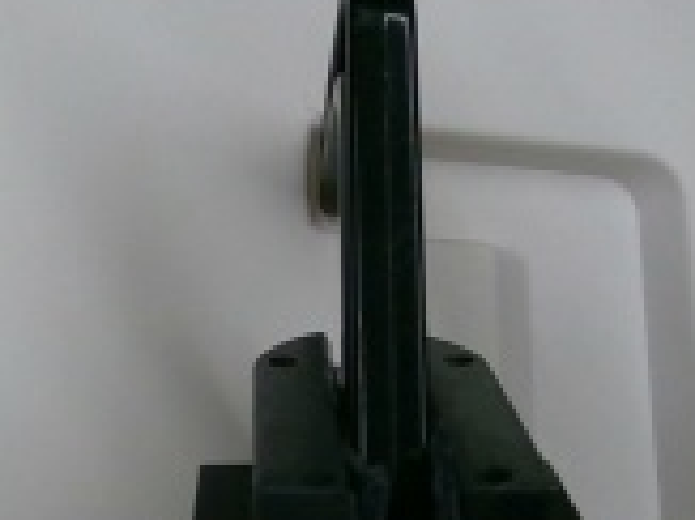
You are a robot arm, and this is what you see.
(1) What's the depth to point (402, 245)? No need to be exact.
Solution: 0.09 m
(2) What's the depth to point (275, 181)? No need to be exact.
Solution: 0.18 m
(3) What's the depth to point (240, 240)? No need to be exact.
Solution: 0.18 m
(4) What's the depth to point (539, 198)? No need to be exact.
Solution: 0.21 m
